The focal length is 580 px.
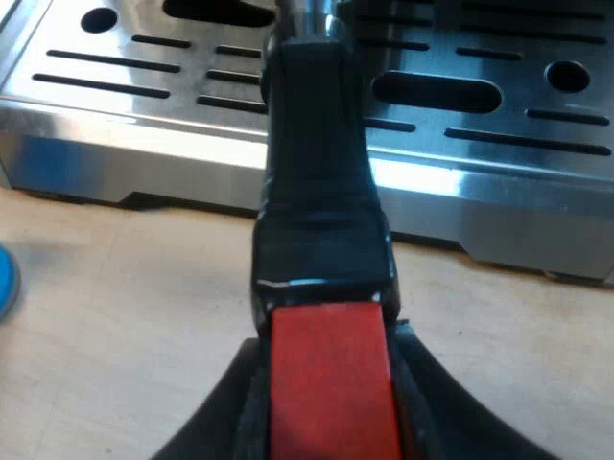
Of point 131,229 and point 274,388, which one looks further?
point 131,229

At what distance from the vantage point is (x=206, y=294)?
10.92 inches

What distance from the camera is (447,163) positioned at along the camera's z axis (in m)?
0.24

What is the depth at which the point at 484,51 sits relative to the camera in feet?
0.89

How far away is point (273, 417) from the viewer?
0.292ft

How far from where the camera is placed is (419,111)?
0.831 feet

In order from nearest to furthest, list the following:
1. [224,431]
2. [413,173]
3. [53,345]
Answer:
1. [224,431]
2. [413,173]
3. [53,345]

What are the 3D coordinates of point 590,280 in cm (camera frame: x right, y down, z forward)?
(12.1, 1.8, 26.1)

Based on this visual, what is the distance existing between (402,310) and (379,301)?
0.571 feet

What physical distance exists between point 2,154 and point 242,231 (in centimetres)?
11.6

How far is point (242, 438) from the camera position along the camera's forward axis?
0.248ft

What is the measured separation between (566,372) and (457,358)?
46mm

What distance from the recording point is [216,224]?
295 mm

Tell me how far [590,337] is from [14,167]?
10.81 inches

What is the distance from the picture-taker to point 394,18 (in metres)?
0.28

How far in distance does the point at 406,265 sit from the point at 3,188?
21.4 centimetres

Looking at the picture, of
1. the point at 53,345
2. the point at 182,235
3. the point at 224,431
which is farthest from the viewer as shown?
the point at 182,235

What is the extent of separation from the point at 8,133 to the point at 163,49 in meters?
0.08

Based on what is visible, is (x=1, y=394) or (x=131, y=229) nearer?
(x=1, y=394)

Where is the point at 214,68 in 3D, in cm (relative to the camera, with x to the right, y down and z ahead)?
(-4.6, -7.9, 27.0)

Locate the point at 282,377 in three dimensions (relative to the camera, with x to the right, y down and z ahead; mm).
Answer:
(-5, 21, 92)

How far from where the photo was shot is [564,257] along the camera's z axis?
0.821ft

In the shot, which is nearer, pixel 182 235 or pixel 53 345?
pixel 53 345
